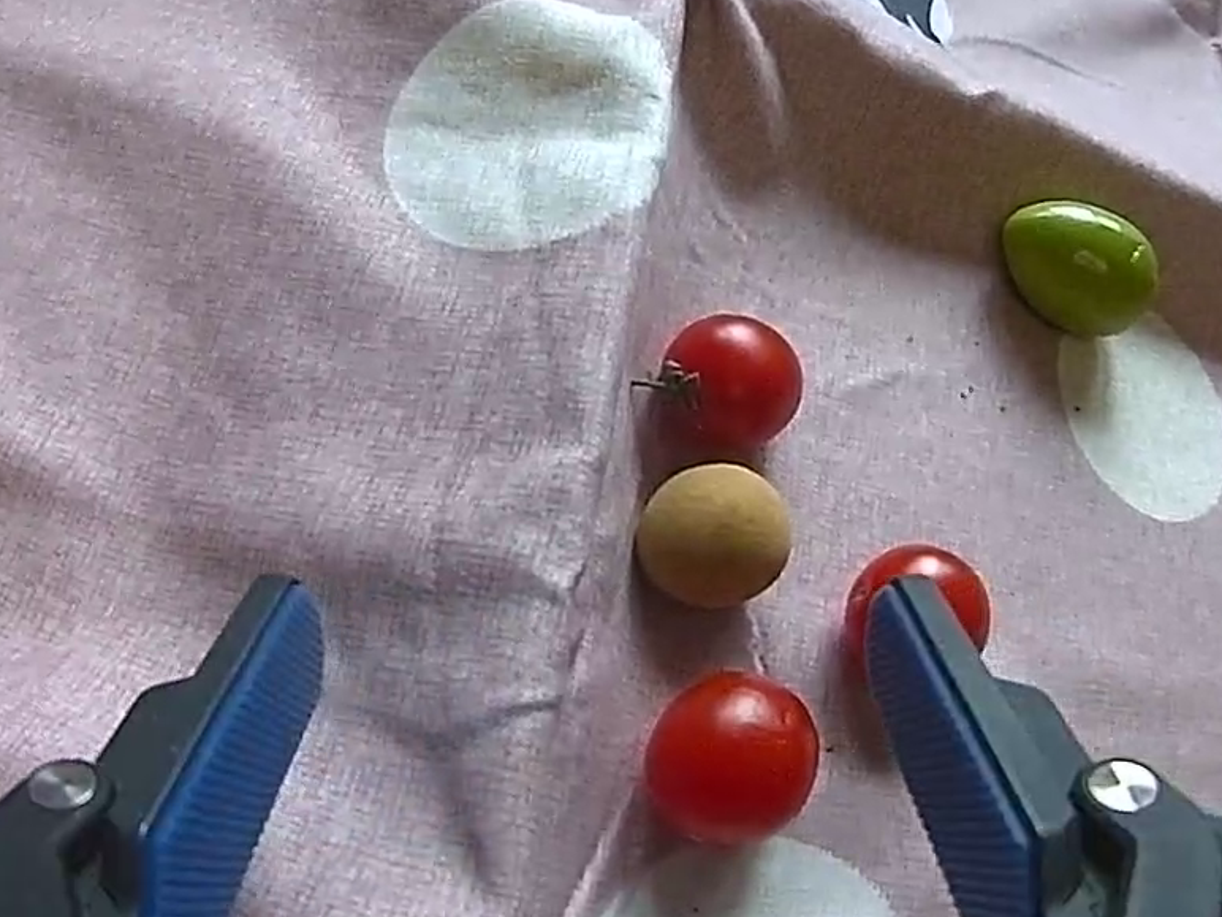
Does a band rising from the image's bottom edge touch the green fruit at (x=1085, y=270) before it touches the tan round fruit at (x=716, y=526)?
no
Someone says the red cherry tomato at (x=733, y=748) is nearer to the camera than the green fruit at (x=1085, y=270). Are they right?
yes
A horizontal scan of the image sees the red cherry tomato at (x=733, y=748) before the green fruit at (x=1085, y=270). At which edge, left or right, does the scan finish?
right
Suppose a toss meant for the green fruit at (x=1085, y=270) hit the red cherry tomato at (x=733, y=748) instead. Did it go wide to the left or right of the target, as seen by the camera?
left
